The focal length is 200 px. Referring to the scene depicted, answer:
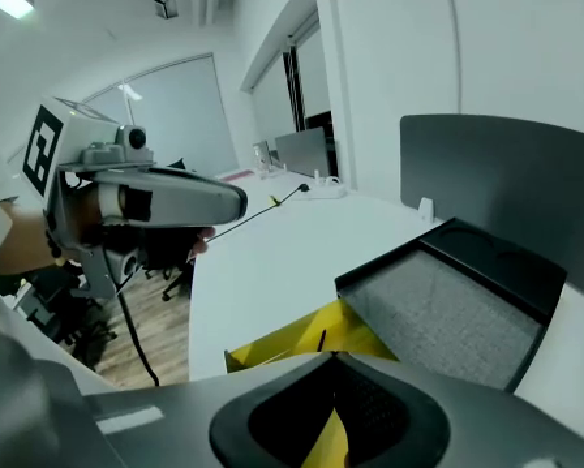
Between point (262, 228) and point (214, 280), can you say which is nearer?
point (214, 280)

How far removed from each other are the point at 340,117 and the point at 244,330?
828 mm

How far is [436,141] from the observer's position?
331 millimetres

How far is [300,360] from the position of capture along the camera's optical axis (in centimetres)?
9.2

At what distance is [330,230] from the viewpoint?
50.0 cm

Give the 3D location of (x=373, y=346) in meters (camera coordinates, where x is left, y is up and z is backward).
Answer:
(-0.096, -0.137, -0.202)

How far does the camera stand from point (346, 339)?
0.224 metres

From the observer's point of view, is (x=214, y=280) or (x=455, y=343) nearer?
(x=455, y=343)

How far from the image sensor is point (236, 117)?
8.167 ft

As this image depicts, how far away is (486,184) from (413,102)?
1.137 ft

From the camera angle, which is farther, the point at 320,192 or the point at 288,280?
the point at 320,192

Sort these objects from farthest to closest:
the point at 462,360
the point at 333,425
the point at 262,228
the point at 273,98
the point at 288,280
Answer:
1. the point at 273,98
2. the point at 262,228
3. the point at 288,280
4. the point at 333,425
5. the point at 462,360

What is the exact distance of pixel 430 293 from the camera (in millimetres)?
180

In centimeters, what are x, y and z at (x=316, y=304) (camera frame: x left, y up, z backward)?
(-3.6, -11.1, -29.6)

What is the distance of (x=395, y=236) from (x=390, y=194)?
1.107ft

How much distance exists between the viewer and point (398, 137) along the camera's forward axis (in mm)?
550

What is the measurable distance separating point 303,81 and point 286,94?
280 millimetres

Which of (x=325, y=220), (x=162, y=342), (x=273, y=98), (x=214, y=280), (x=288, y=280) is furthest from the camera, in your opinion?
(x=273, y=98)

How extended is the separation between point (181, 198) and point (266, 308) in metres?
0.245

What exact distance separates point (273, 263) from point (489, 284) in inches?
15.11

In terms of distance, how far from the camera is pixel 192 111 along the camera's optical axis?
2.301 metres

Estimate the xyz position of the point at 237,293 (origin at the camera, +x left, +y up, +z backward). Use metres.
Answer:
(0.106, -0.112, -0.369)

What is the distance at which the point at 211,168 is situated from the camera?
263.8 cm
